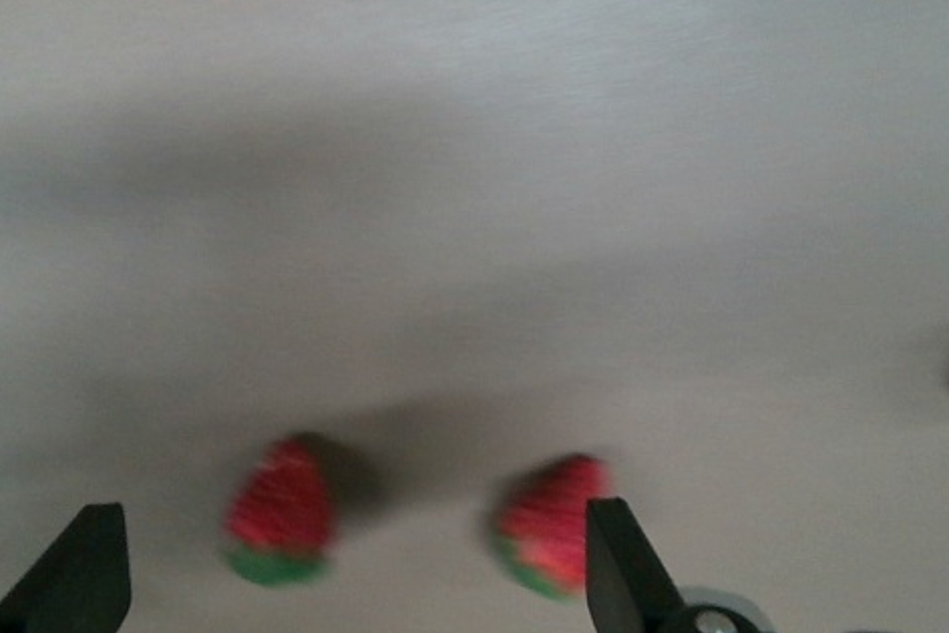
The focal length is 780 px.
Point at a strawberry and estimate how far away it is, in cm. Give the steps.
Location: (280, 525)
Endpoints: (280, 441), (280, 583)
Size in pixels = 583 − 441 = 142 px
True size ≈ 3.8 cm
Distance = focal length × true size ÷ size in pixels = 780 × 3.8 ÷ 142 = 20.9 cm
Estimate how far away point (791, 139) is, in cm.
21.5
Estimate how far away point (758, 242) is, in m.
0.22
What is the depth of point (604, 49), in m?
0.21
